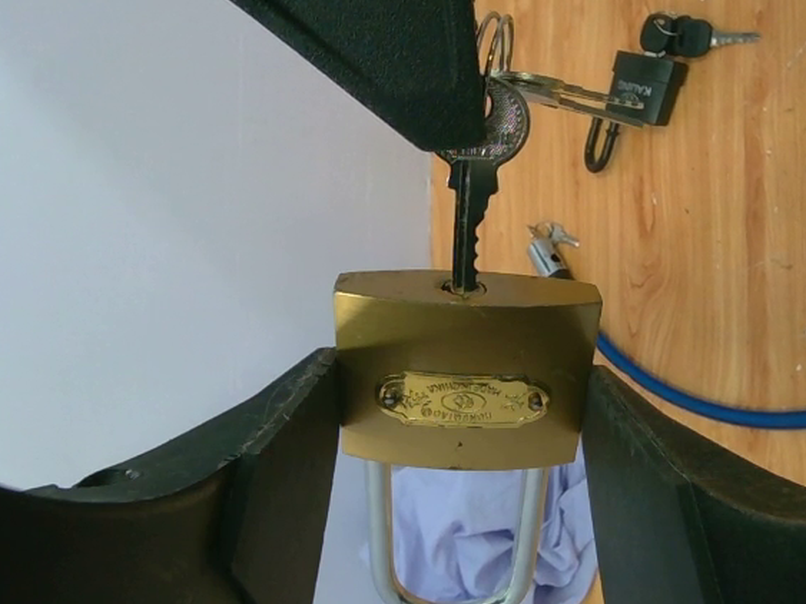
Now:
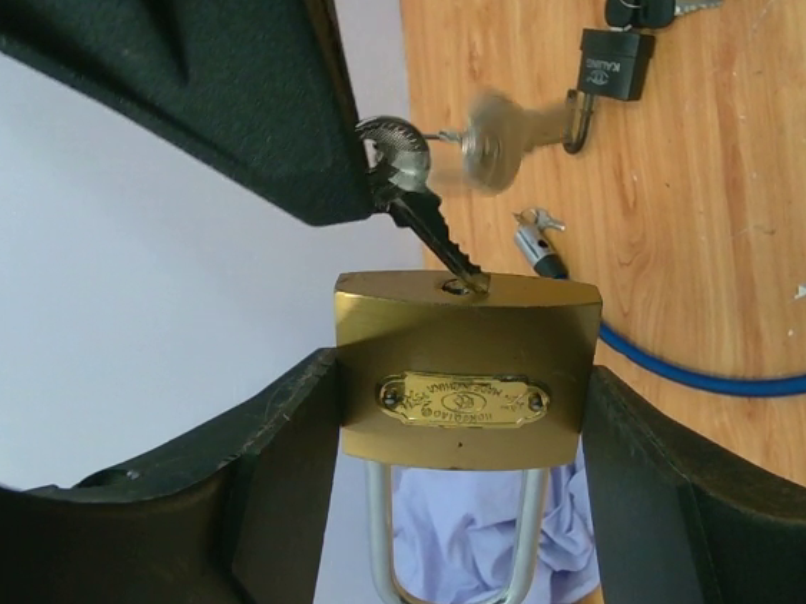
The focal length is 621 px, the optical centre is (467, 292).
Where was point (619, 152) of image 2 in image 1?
[641, 175]
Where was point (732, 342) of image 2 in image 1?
[738, 373]
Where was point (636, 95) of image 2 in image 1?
[664, 120]
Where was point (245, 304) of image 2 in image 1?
[251, 290]
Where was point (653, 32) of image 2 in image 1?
[687, 60]
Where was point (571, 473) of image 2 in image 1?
[563, 488]
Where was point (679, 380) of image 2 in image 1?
[682, 404]
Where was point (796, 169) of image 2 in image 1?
out of view
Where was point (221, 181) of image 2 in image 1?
[239, 165]
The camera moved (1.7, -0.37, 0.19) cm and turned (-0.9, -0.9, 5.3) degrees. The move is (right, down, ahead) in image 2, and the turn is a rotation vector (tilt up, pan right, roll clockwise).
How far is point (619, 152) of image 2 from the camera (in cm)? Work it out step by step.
In image 1: (641, 175)
Lens distortion: small
Corrected for the turn = (641, 175) rotated by (0.9, 0.9, -5.3) degrees = (640, 148)
Parallax in x = 640 - 619 = 21 px
Pixels from centre = 640 - 467 = 173 px
Depth = (focal length * move right - pixels from centre * move ahead) / parallax = (621 * 1.7 - 173 * 0.19) / 21 = (1055.7 - 32.87) / 21 = 1022.83 / 21 = 48.7 cm
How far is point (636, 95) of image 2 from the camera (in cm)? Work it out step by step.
In image 1: (664, 120)
Lens distortion: small
Corrected for the turn = (664, 120) rotated by (0.9, 0.9, -5.3) degrees = (658, 90)
Parallax in x = 658 - 636 = 22 px
Pixels from centre = 658 - 467 = 191 px
Depth = (focal length * move right - pixels from centre * move ahead) / parallax = (621 * 1.7 - 191 * 0.19) / 22 = (1055.7 - 36.29) / 22 = 1019.41 / 22 = 46.3 cm
